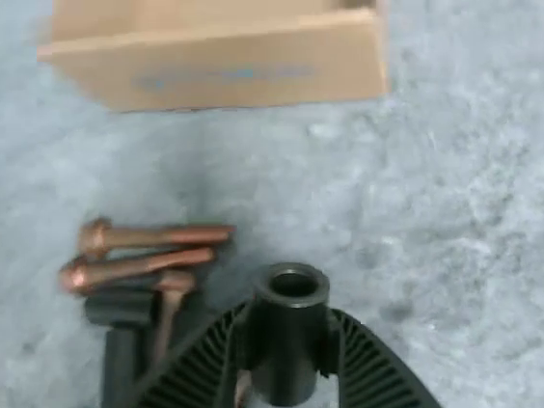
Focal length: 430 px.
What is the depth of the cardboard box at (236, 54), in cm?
18.3
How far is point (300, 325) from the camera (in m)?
0.107
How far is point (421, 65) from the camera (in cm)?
20.1
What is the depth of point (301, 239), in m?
0.193
